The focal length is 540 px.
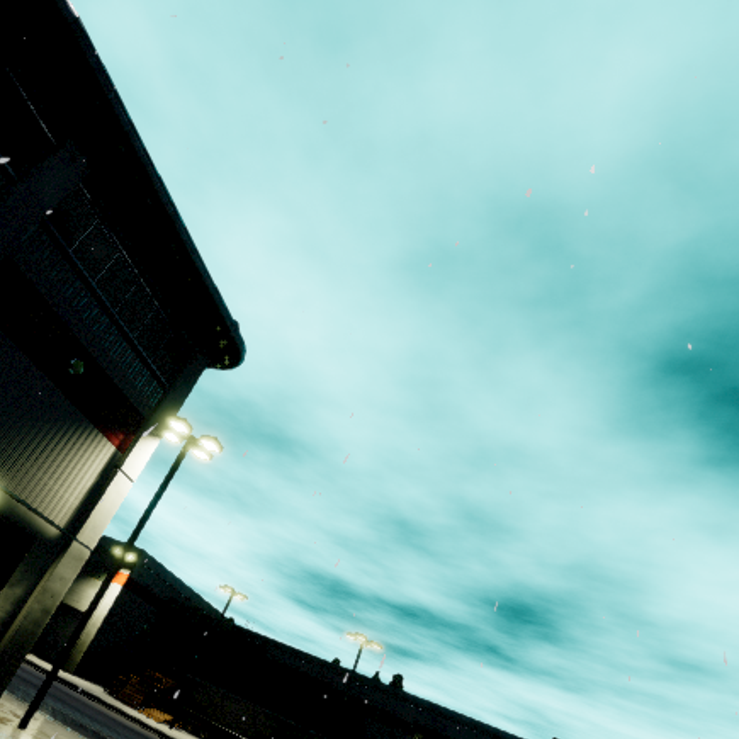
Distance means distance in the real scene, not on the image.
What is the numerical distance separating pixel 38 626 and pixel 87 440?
550 cm

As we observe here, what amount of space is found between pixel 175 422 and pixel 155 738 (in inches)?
869

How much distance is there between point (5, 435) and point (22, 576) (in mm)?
4172

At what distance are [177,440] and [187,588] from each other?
39.4 meters

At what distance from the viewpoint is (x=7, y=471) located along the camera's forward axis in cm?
1303

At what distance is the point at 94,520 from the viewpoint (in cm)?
1570

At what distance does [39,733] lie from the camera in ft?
44.8

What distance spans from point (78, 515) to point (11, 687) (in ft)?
42.0

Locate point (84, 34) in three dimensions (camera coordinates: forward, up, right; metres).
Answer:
(12.77, 7.81, -6.79)

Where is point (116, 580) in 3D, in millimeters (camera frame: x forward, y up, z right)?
(43138, -18315, -21909)

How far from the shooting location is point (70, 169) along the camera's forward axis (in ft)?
45.7

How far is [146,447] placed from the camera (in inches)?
694

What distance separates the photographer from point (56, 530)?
14.6 m

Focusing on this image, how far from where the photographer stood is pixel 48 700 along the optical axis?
2219cm

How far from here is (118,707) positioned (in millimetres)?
30779

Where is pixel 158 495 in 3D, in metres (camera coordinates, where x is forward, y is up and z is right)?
(17.30, -4.31, -7.16)

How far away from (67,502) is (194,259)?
28.0ft
